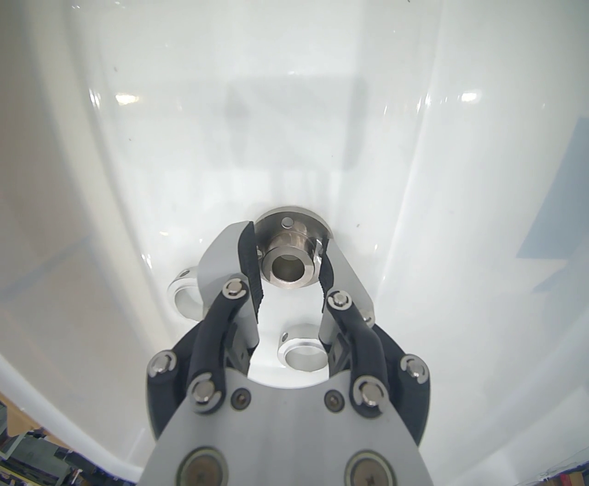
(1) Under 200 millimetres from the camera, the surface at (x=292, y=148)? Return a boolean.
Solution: true
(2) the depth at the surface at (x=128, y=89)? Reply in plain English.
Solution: That's 106 millimetres.
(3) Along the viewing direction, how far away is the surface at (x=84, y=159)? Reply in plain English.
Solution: The depth is 125 millimetres.
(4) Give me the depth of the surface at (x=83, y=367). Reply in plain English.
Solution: Maybe 145 millimetres.
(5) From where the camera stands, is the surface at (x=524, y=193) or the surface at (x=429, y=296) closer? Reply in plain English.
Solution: Looks like the surface at (x=524, y=193).
